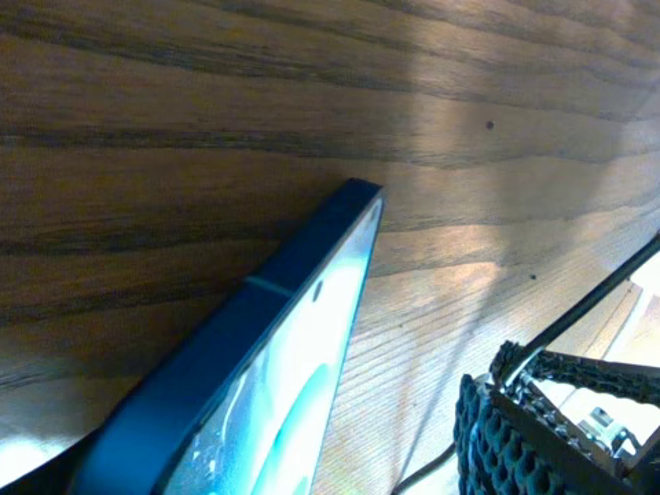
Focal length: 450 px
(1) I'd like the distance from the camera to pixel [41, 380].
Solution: The depth is 7 centimetres.
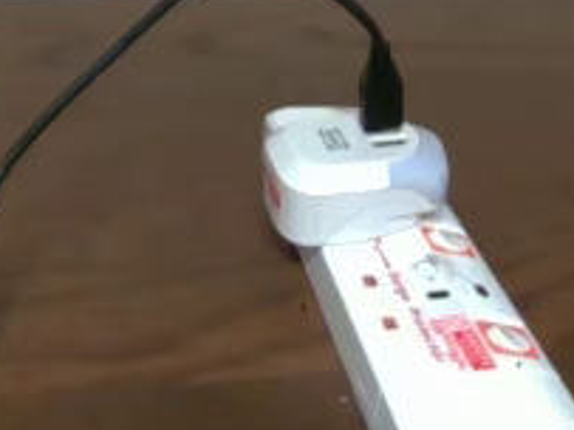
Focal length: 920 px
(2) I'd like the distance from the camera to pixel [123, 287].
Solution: The depth is 36 centimetres.
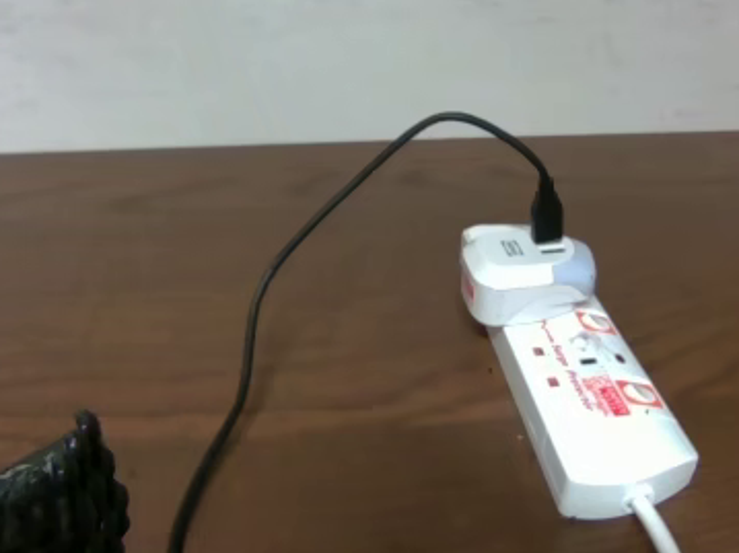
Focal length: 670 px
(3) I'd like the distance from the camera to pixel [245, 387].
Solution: The depth is 35 centimetres.
